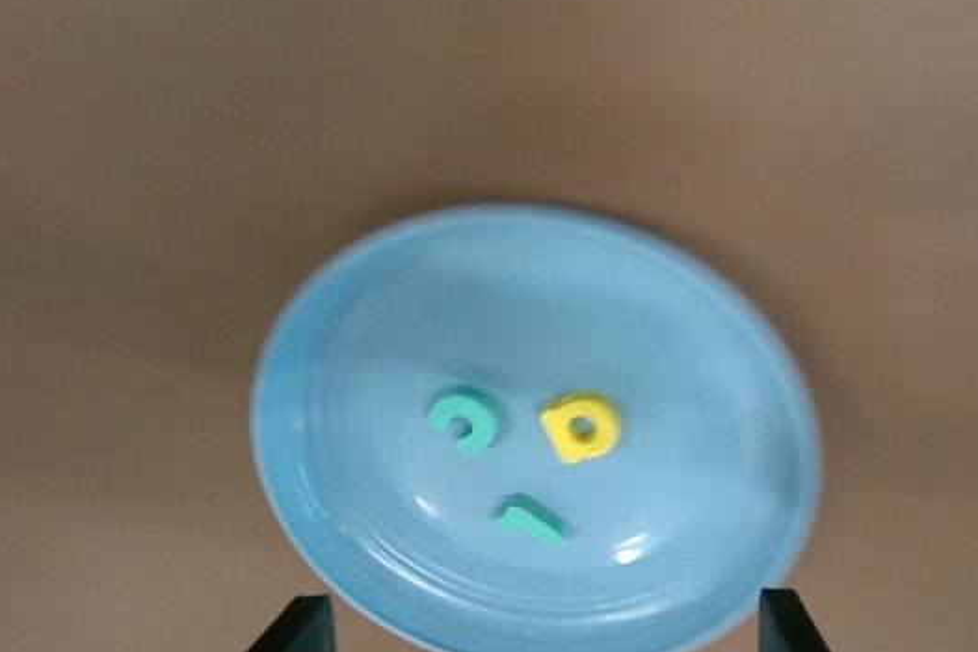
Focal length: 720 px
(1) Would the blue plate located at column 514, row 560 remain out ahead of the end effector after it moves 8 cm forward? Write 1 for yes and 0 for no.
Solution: 1
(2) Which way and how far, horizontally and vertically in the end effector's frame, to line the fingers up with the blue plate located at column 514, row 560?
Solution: 25 mm to the left and 44 mm down
